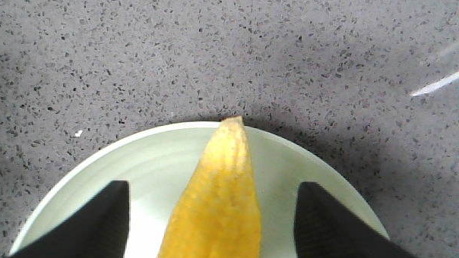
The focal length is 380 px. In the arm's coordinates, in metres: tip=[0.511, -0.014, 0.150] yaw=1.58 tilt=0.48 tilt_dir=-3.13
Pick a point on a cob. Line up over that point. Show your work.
Cob: pixel (216, 234)
Spot straight below the gripper: (214, 200)
Gap right in the image ≈ 0.001 m
Gap up in the image ≈ -0.013 m
Image right, in the arm's axes = (cos(yaw), sin(yaw)) = (cos(1.58), sin(1.58)) = (-0.009, 1.000)
Image up, in the arm's axes = (-sin(yaw), cos(yaw)) = (-1.000, -0.009)
Move = gap right × image right + gap up × image up = 0.001 × (-0.009, 1.000) + (-0.013) × (-1.000, -0.009) = (0.013, 0.001) m
Goal = tip + move = (0.511, -0.014) + (0.013, 0.001) = (0.524, -0.013) m
Distance to move = √(0.013² + 0.001²) = 0.013 m
Lined up to begin with (within 0.02 m)? 0.013 < 0.02, so yes
